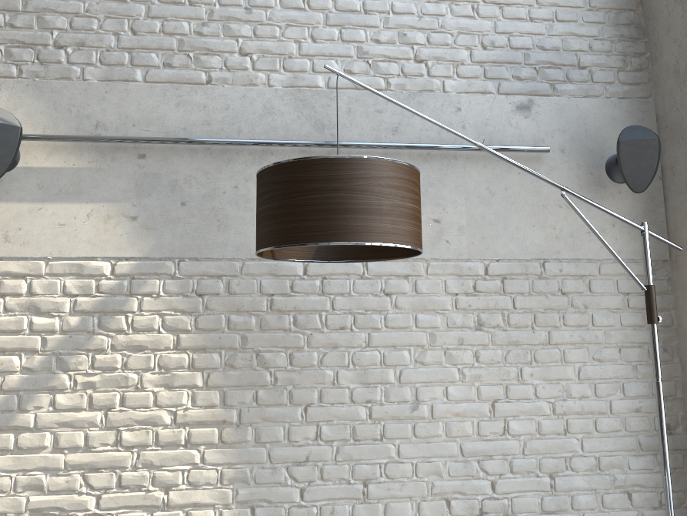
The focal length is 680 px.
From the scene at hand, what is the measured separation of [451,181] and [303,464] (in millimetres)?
1394

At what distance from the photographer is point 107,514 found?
109 inches

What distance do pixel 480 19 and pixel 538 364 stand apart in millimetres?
1643

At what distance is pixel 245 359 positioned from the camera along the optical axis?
9.56ft

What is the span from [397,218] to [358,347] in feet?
3.44

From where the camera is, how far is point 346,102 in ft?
10.1

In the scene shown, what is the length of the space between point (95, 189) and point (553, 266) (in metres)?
2.07

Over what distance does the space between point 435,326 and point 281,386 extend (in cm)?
72

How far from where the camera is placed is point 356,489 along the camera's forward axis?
9.58 ft

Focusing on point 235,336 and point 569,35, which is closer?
point 235,336

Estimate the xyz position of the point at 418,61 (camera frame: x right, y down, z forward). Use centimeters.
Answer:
(36, -93, 319)

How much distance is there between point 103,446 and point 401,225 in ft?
5.26

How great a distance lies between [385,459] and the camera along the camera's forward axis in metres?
2.95

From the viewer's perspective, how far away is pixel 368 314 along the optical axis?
3.01m

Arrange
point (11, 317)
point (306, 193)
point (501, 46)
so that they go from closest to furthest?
point (306, 193), point (11, 317), point (501, 46)

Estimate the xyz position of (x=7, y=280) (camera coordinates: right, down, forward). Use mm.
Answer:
(-1393, 94, 2807)

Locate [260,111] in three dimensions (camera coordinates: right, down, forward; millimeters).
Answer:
(-375, -662, 3031)

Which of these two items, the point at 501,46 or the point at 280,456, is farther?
the point at 501,46

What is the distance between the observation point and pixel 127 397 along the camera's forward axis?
2.83 metres

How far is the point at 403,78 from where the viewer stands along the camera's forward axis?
3.15m

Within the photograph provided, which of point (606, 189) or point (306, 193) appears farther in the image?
point (606, 189)

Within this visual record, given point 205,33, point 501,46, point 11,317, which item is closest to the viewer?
point 11,317

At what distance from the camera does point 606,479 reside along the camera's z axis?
3.08m
